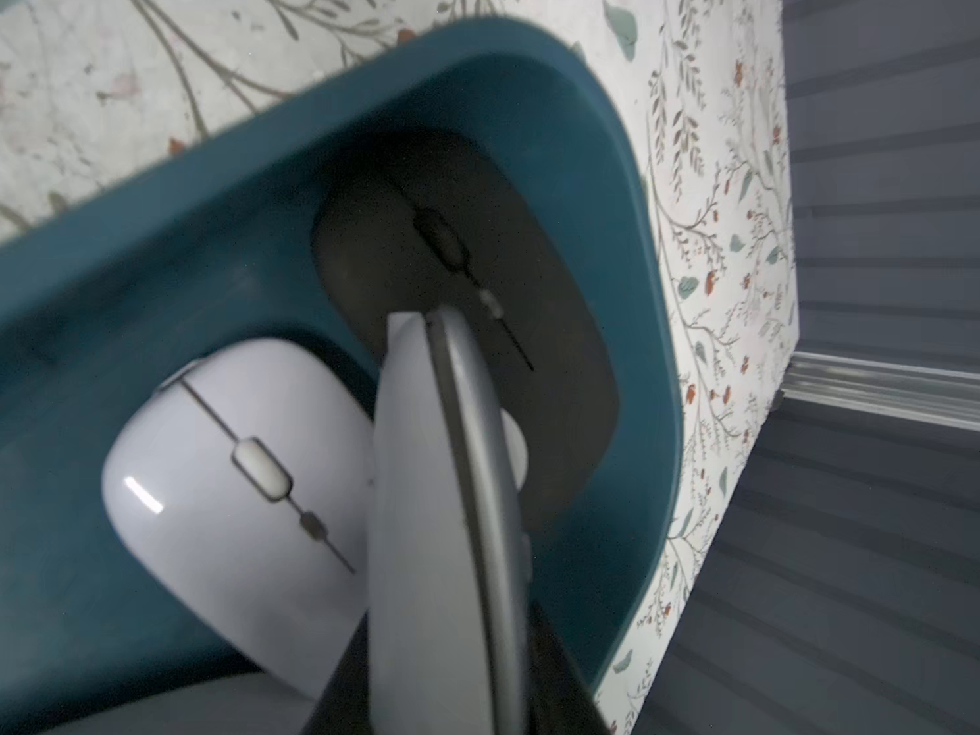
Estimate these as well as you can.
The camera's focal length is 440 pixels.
Question: Are the gripper and the grey mouse at pixel (428,234) aligned to within 2 in? Answer in JSON.
Answer: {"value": false}

Question: Are the gripper and the white mouse at pixel (239,462) aligned to within 1 in? Answer in JSON.
Answer: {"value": false}

Question: What's the forward offset of the white mouse at pixel (239,462) from the fingertips along the tool axis? Give it in inches. Answer in JSON.
Answer: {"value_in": 0.6}

